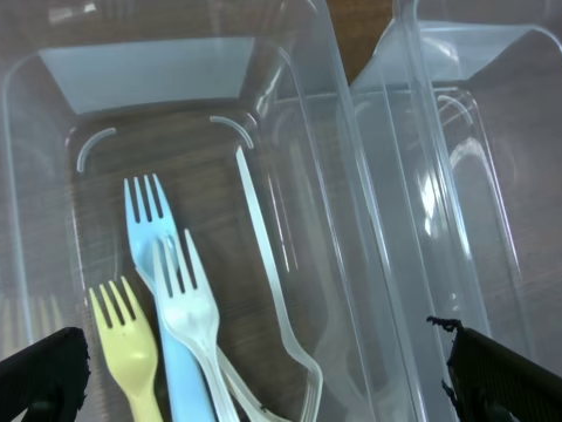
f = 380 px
### distance from camera to point (506, 233)?
A) 11in B) 17in
A

### I need the actual distance from point (137, 76) to point (529, 120), not the on-screen one.
A) 38in B) 20in C) 11in D) 70in
C

### 6.5in: is point (529, 120) farther than that from the camera?
A) Yes B) No
A

### Tell me how far into the scene point (115, 295) sits, measured from the camera.
A) 8in B) 17in C) 78in D) 36in
A

### Does point (523, 191) or point (12, 227) sit farther from the camera?
A) point (12, 227) B) point (523, 191)
B

### I'd like the distance from the camera to point (281, 104).
A) 9in B) 20in
A

### Point (115, 295) and point (281, 104): distance?
A) 25in B) 6in C) 12in D) 3in
B

